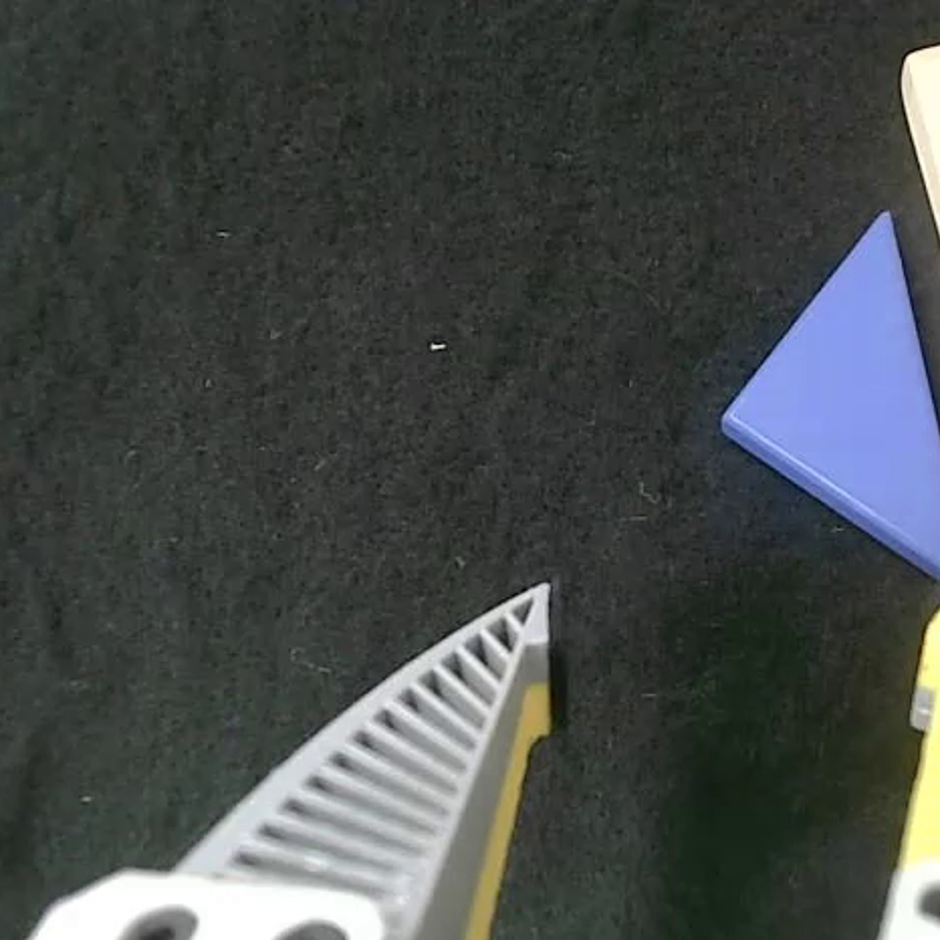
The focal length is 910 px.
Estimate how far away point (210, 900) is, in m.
0.074
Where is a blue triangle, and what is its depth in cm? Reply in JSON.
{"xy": [854, 404], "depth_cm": 15.1}
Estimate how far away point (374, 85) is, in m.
0.190
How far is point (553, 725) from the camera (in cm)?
14.9
